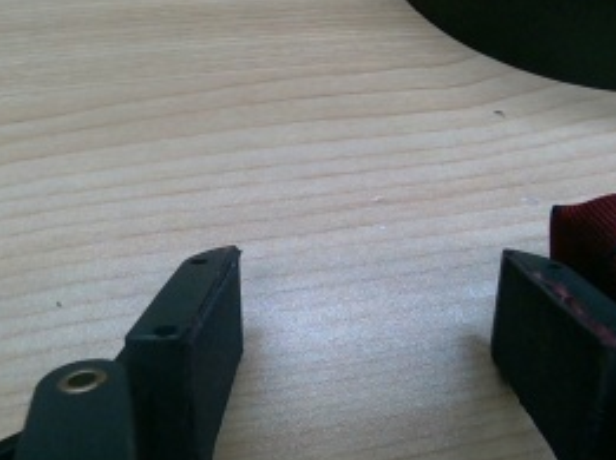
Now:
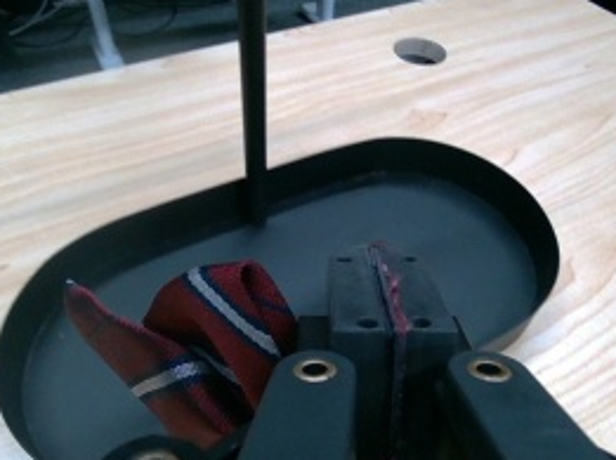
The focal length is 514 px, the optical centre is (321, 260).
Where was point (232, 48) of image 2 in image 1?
out of view
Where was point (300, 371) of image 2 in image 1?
on the gripper
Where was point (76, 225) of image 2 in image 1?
out of view
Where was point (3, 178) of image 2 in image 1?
out of view
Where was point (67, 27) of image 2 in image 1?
out of view
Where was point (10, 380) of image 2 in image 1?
out of view
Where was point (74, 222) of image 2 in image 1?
out of view
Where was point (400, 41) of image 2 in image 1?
out of view
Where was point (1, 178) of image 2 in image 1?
out of view
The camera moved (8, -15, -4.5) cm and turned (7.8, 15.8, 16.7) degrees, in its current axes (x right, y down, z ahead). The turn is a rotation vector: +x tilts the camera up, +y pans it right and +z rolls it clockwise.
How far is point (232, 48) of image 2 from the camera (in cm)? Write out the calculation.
Same point in image 1: out of view, so can't triangulate
Depth: about 45.6 cm
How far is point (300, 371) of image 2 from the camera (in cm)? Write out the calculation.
Same point in image 1: it moves with the camera, so can't triangulate
Depth: about 7.2 cm
